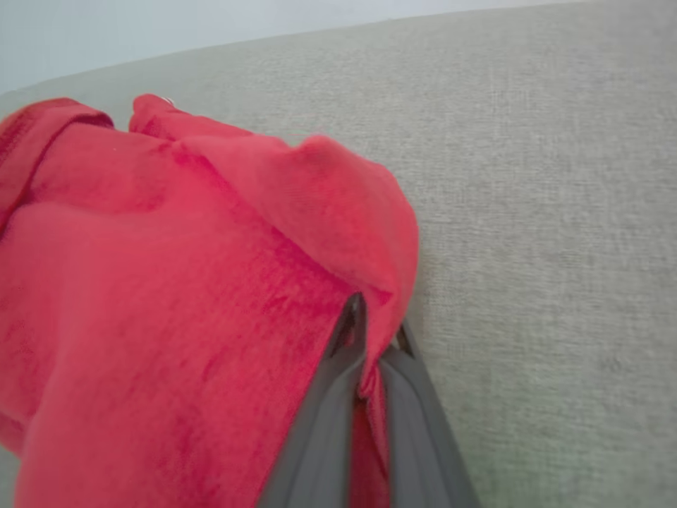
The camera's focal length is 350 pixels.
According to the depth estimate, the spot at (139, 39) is 0.70 metres from the camera.
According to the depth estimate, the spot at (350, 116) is 0.21 metres from the camera.
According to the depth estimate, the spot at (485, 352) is 0.11 metres from the camera.
